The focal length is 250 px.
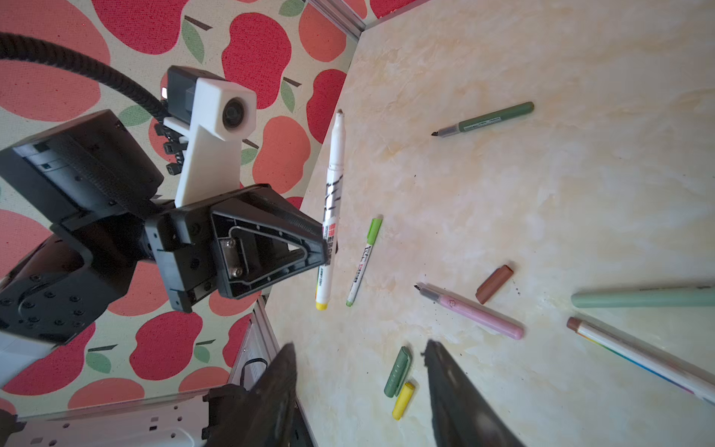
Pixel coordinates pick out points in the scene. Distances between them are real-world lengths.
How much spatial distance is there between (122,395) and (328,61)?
36.03 inches

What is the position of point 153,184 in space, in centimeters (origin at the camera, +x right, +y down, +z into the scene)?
(-16.8, -3.1, 20.8)

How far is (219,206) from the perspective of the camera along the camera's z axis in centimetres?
16.8

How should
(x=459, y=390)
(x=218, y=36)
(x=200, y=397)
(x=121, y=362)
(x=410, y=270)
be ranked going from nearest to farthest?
(x=459, y=390)
(x=410, y=270)
(x=200, y=397)
(x=218, y=36)
(x=121, y=362)

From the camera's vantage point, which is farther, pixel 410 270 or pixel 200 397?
pixel 200 397

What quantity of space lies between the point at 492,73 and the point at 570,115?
0.363 feet

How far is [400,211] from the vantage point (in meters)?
0.375

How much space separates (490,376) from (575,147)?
21.2 centimetres

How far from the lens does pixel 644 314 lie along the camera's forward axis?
17.5 centimetres

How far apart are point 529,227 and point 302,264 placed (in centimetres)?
21.4

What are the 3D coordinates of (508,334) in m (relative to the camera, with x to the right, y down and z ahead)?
(0.136, 0.093, 0.230)

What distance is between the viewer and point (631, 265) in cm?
18.4

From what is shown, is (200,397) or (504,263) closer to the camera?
(504,263)

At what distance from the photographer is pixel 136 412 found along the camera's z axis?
0.362 meters

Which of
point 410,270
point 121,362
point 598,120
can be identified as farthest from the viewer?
point 121,362

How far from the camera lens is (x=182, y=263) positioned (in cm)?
16.3

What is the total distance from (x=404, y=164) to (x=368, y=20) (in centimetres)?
44.6

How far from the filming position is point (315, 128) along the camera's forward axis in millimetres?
669

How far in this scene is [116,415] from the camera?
0.352 meters

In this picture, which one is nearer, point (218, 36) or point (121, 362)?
point (218, 36)

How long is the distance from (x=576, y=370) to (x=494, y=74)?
296 mm

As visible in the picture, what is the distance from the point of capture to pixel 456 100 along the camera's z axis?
1.097 feet

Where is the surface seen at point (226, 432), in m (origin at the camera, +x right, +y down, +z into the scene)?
(-0.030, 0.044, 0.060)
